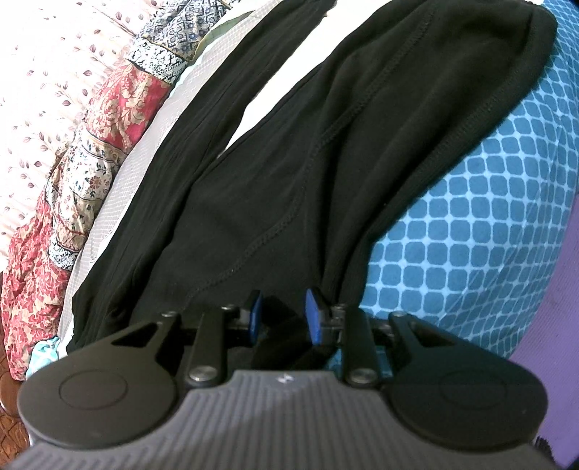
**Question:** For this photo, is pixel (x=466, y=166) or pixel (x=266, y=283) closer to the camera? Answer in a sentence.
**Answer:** Of the two, pixel (x=466, y=166) and pixel (x=266, y=283), the one nearest the camera is pixel (x=466, y=166).

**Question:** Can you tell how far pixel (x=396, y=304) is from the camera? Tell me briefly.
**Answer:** Pixel (x=396, y=304) lies at roughly 117 mm from the camera.

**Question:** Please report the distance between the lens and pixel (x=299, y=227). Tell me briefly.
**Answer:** Along the camera's viewing axis, pixel (x=299, y=227) is 159 mm out.

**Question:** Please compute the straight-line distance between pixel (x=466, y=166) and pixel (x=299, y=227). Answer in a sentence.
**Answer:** Taking depth into account, pixel (x=466, y=166) and pixel (x=299, y=227) are 98 mm apart.

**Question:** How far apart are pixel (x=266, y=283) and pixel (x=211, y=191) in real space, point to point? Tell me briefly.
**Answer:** Pixel (x=266, y=283) and pixel (x=211, y=191) sit about 118 mm from each other.

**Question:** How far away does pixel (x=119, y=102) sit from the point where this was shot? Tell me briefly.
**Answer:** The camera depth at pixel (x=119, y=102) is 490 mm.

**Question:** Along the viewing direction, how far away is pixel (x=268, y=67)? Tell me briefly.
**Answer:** The camera depth at pixel (x=268, y=67) is 247 mm.

